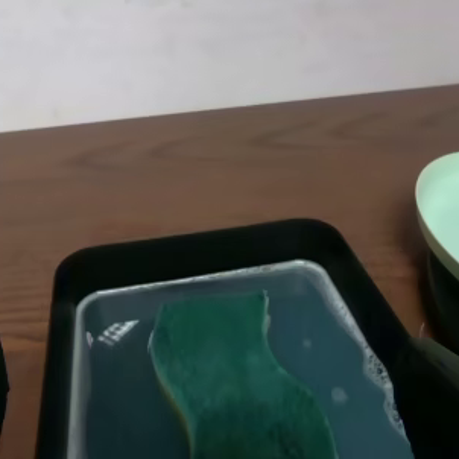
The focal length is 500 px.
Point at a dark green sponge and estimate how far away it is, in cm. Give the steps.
Location: (250, 412)
Edge pixels: (178, 411), (280, 368)
Span in the image = √((280 − 178)² + (411 − 368)²) = 111 px
Physical span ≈ 5.6 cm
Distance from the camera = focal length × physical span / span in the image = 500 × 5.6 / 111 = 25.2 cm
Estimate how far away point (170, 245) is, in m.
0.34
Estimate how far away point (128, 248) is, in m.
0.33
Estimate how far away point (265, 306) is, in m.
0.29
